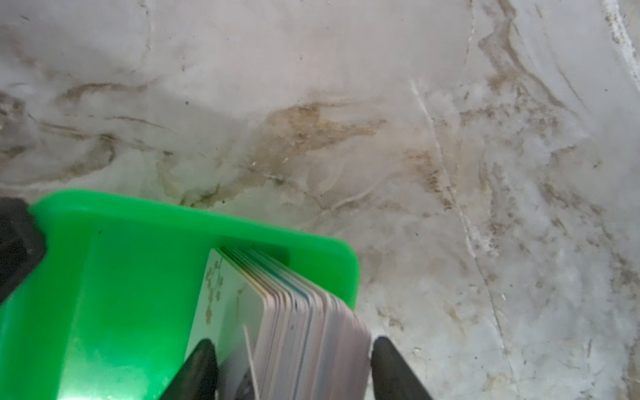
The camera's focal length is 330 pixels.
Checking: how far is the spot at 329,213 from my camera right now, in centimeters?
I'd estimate 15.0 cm.
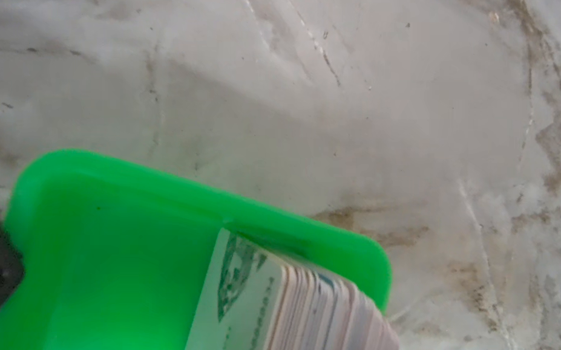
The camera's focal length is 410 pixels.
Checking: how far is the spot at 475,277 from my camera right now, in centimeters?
I'd estimate 16.6 cm.
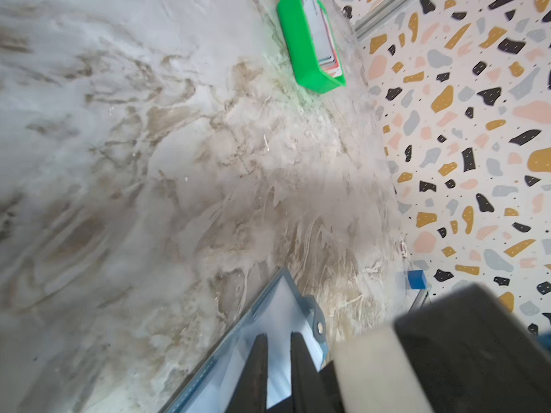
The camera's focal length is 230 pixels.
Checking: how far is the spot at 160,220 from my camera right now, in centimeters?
I'd estimate 15.6 cm.
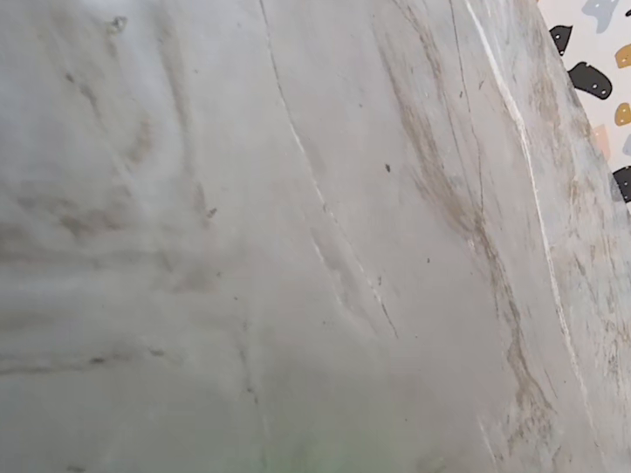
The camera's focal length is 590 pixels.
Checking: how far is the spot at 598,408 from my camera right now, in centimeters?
I'd estimate 35.5 cm.
